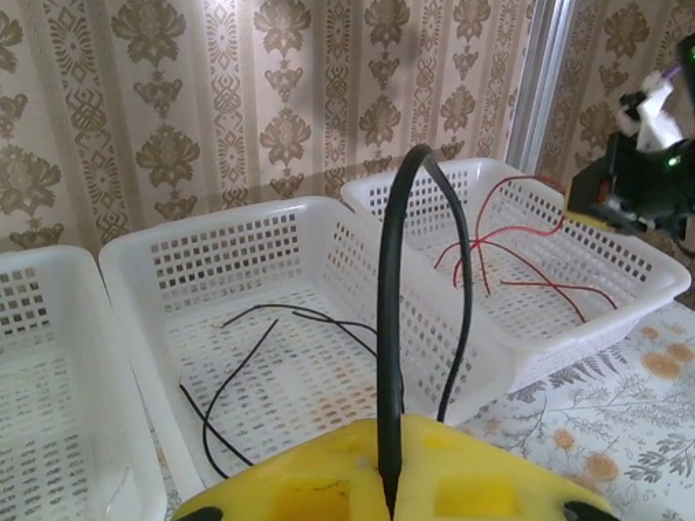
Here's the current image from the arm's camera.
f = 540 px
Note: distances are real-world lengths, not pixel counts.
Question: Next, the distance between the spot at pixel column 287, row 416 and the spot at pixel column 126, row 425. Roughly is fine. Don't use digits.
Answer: sixteen centimetres

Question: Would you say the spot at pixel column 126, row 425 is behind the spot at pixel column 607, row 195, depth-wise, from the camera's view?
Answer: no

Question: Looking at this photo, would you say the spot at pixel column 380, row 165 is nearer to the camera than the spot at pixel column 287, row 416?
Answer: no

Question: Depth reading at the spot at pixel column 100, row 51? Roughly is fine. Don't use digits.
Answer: fifty-one centimetres

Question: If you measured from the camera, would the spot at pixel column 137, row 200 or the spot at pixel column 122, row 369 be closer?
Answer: the spot at pixel column 122, row 369

